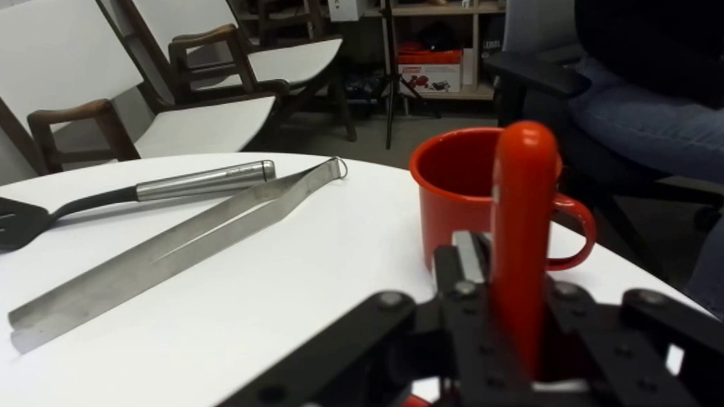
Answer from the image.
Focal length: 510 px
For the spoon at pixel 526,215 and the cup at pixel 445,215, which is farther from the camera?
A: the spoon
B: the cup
B

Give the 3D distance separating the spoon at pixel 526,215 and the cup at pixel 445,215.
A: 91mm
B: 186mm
B

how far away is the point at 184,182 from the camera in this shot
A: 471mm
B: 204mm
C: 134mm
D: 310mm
A

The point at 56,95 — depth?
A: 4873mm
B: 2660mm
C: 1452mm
C

